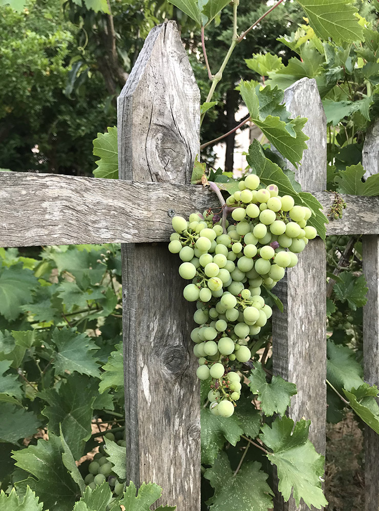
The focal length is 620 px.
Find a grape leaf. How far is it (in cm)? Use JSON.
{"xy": [274, 121], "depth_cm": 59.6}
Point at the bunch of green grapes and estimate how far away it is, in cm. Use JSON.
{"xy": [236, 276], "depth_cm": 56.3}
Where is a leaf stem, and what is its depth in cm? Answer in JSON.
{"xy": [226, 134], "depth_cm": 66.4}
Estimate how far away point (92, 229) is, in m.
0.55
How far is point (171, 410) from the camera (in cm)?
62.3
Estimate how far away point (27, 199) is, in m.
0.51
